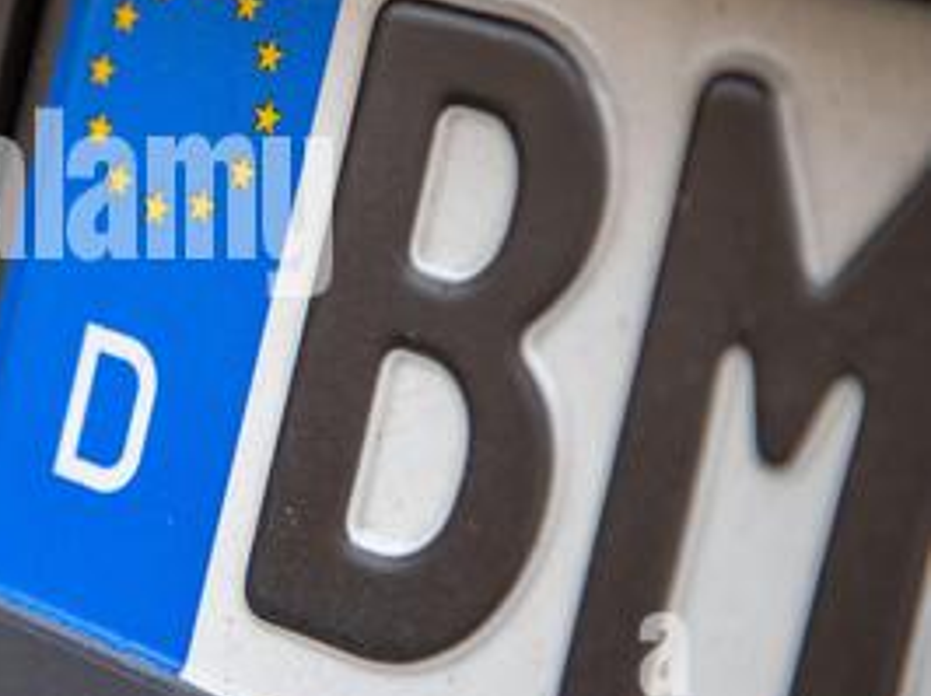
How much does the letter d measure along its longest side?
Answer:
Roughly 2.1 cm.
